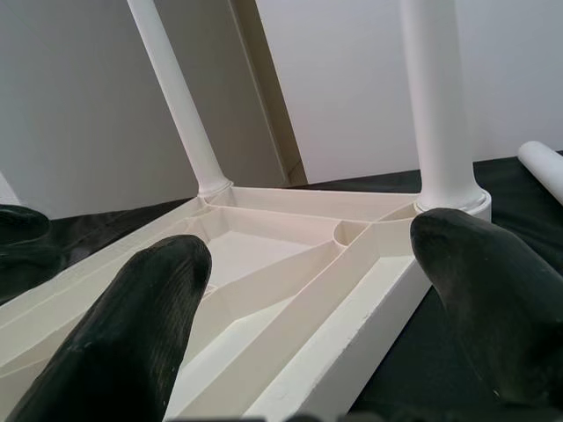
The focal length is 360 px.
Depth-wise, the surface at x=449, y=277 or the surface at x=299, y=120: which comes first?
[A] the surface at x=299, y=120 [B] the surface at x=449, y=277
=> [B]
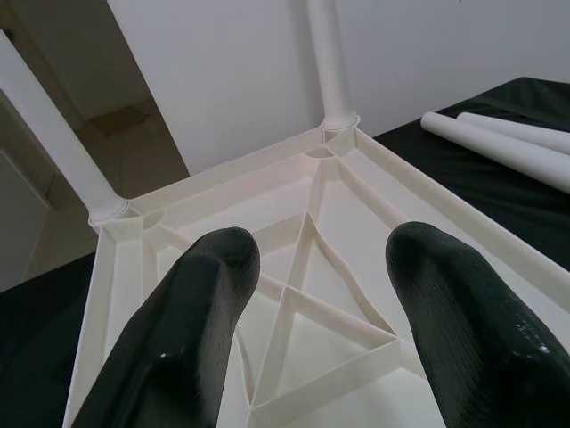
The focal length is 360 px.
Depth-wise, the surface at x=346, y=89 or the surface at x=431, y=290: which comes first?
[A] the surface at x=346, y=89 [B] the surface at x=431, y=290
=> [B]
